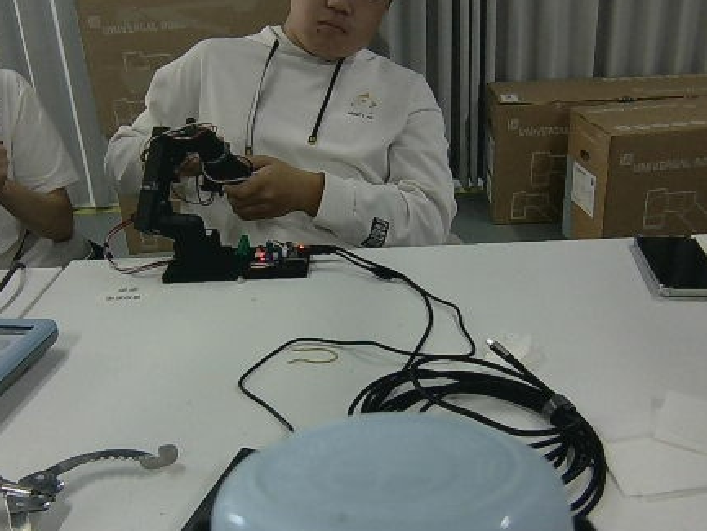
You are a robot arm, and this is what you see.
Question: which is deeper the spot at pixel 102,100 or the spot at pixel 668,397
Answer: the spot at pixel 102,100

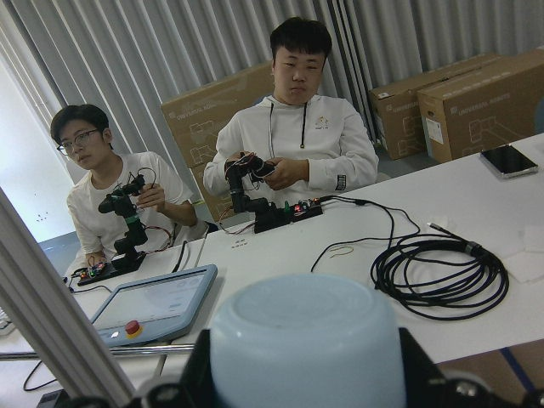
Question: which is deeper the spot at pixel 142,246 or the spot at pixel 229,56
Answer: the spot at pixel 229,56

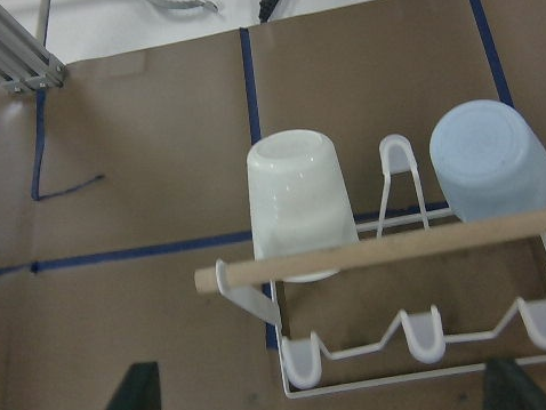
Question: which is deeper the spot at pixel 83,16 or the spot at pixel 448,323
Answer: the spot at pixel 83,16

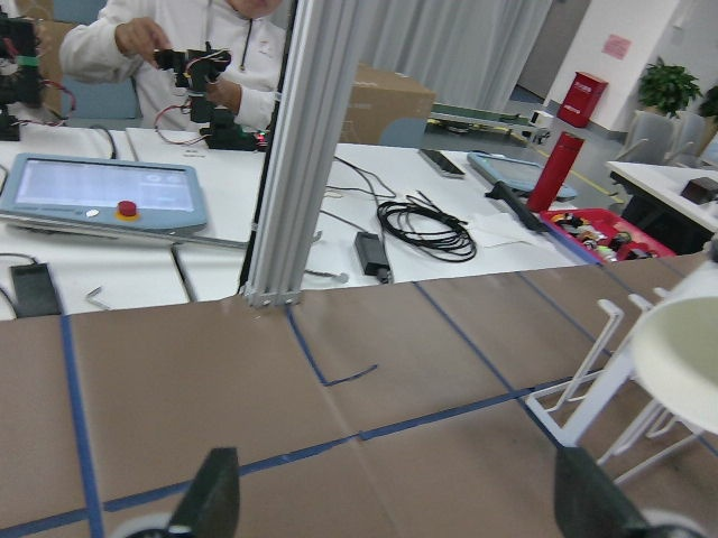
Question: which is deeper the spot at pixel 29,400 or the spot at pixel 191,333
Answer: the spot at pixel 191,333

